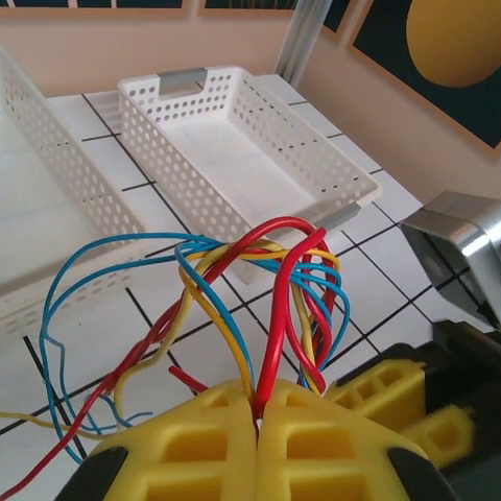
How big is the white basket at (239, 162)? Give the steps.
Physical size: about 27.6 cm
Edges: (136, 78), (302, 217)
Size in the image = sqrt((302 - 136)^2 + (217 - 78)^2) = 217 px
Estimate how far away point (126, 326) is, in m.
0.387
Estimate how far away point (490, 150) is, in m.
0.631
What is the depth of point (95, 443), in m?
0.318
